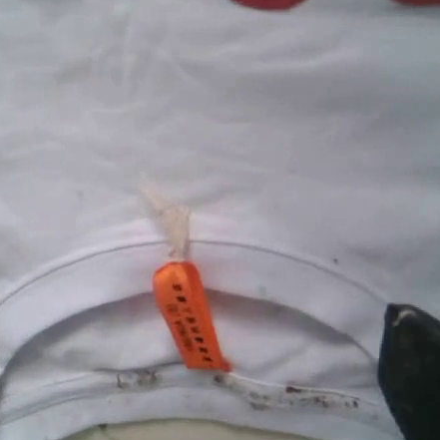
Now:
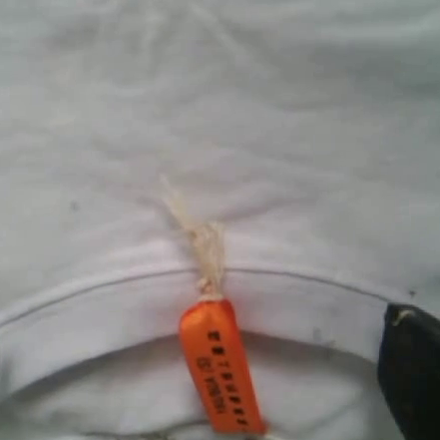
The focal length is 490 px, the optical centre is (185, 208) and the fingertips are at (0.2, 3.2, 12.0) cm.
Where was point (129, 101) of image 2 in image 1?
[116, 117]
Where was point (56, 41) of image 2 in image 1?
[61, 75]
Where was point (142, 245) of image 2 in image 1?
[130, 223]
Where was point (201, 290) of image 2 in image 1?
[170, 255]
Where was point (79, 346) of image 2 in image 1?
[84, 298]
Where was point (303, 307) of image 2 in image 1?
[251, 270]
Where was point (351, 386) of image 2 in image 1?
[294, 335]
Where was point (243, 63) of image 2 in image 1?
[196, 89]
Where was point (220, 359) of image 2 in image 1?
[184, 306]
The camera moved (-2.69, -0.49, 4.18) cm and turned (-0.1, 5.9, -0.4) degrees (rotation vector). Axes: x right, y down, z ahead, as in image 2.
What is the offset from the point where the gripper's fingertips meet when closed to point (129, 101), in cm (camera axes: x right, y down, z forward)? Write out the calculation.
Same point in image 1: (116, 117)
Lens distortion: small
With the camera's turn undone = (116, 117) rotated by (0.1, -5.9, 0.4) degrees = (64, 114)
Parallax in x = 64 - 129 = -65 px
Pixels from centre = 64 - 185 = -121 px
Depth = (focal length · move right - pixels from centre · move ahead) / parallax = (490 · (-2.69) - (-121) · 4.18) / (-65) = (-1318.1 - (-505.78)) / (-65) = -812.32 / (-65) = 12.5 cm
Right of the camera = (x - centre x) · depth / focal length = (129 - 185) · 12.5 / 490 = -1.4 cm
Down from the camera = (y - centre y) · depth / focal length = (101 - 208) · 12.5 / 490 = -2.7 cm
From the fingertips = (right, down, depth) - fingertips = (-1.4, -2.7, 12.5) - (0.2, 3.2, 12.0) = (-1.6, -5.9, 0.5) cm
Would closing now pinch that exact spot? no
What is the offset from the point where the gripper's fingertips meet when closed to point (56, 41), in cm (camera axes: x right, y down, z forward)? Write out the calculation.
Same point in image 1: (61, 75)
Lens distortion: small
With the camera's turn undone = (61, 75) rotated by (0.1, -5.9, 0.4) degrees = (7, 69)
Parallax in x = 7 - 56 = -49 px
Pixels from centre = 7 - 185 = -178 px
Depth = (focal length · move right - pixels from centre · move ahead) / parallax = (490 · (-2.69) - (-178) · 4.18) / (-49) = (-1318.1 - (-744.04)) / (-49) = -574.06 / (-49) = 11.7 cm
Right of the camera = (x - centre x) · depth / focal length = (56 - 185) · 11.7 / 490 = -3.1 cm
Down from the camera = (y - centre y) · depth / focal length = (41 - 208) · 11.7 / 490 = -4.0 cm
From the fingertips = (right, down, depth) - fingertips = (-3.1, -4.0, 11.7) - (0.2, 3.2, 12.0) = (-3.3, -7.2, -0.3) cm
Would closing now pinch that exact spot? no
